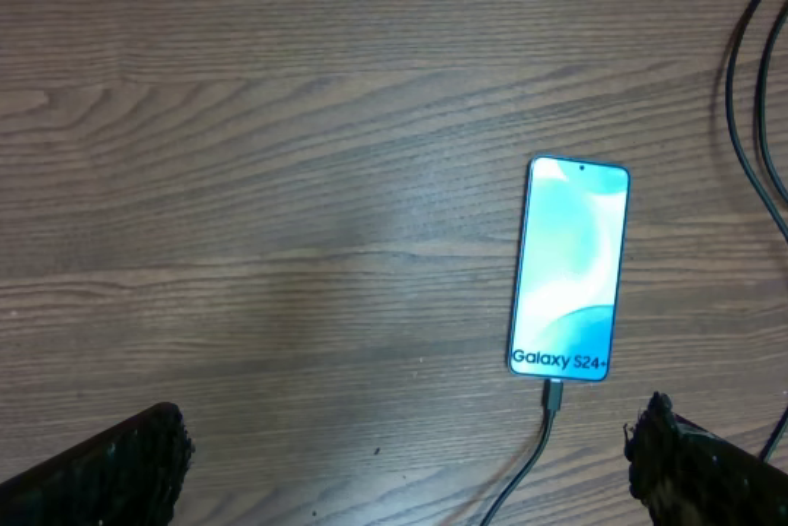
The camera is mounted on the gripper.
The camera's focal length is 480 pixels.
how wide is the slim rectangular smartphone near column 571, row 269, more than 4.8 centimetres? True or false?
true
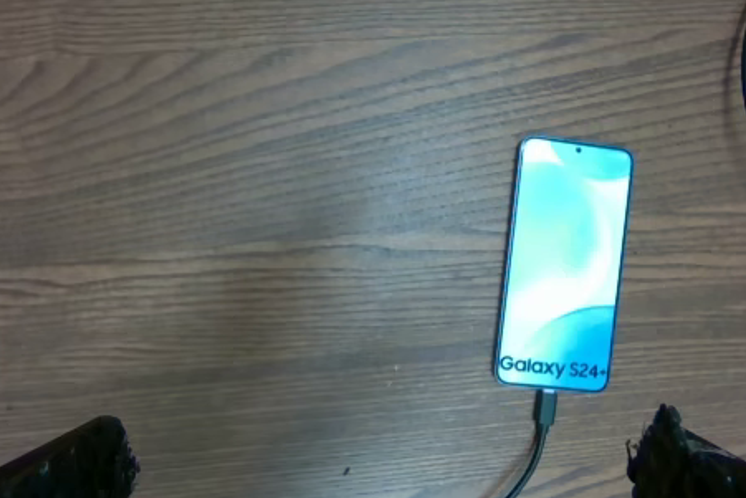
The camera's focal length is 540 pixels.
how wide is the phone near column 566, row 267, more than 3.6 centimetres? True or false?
true
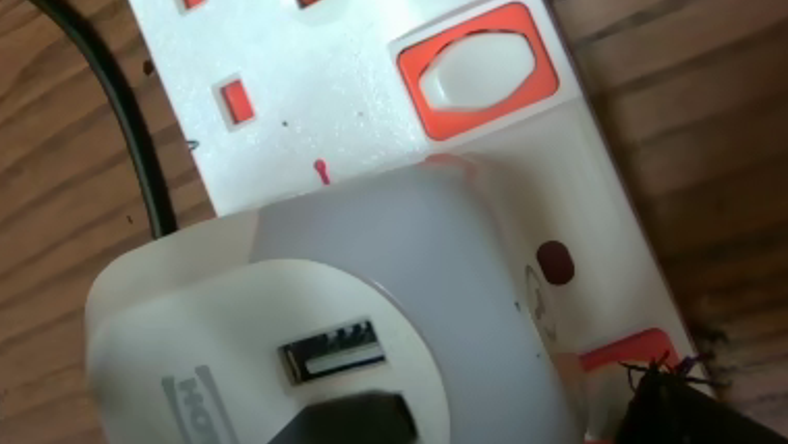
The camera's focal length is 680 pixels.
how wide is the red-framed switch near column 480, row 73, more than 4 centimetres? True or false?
false
